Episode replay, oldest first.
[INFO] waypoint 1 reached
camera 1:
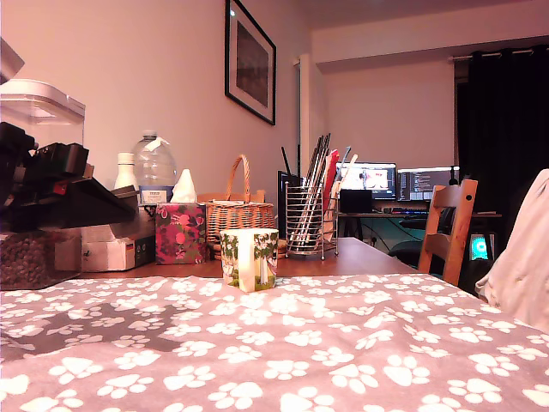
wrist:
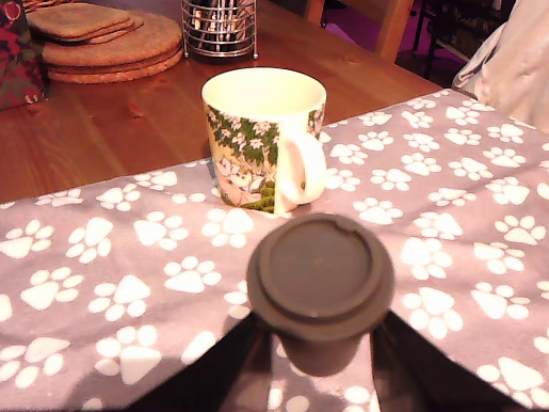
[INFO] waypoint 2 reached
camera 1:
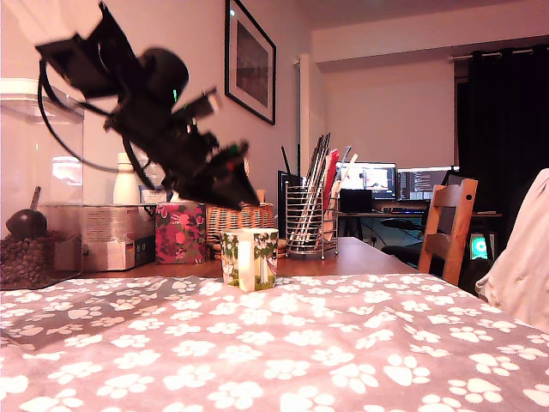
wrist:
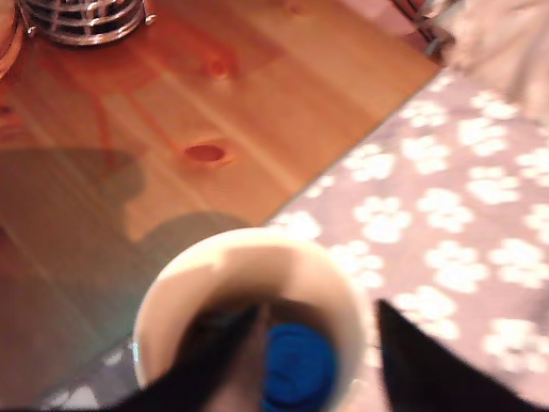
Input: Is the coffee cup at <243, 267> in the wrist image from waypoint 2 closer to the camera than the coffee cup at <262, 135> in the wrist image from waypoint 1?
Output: Yes
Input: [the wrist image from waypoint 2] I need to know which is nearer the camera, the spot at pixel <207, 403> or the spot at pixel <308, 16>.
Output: spot at pixel <207, 403>
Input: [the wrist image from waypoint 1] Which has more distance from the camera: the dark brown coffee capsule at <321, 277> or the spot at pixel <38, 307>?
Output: spot at pixel <38, 307>
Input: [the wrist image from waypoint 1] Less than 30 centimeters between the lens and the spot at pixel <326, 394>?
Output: Yes
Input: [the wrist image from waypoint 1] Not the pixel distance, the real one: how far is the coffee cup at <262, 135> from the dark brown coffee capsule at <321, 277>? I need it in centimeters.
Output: 19.9
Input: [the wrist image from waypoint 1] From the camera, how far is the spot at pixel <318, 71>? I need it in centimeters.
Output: 58.1
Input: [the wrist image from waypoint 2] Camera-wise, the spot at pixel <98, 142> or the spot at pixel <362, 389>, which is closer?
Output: spot at pixel <362, 389>
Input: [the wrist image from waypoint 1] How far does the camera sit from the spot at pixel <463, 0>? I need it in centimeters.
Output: 225.0
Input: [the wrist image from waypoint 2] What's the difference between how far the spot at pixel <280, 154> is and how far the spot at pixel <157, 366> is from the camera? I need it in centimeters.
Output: 15.1
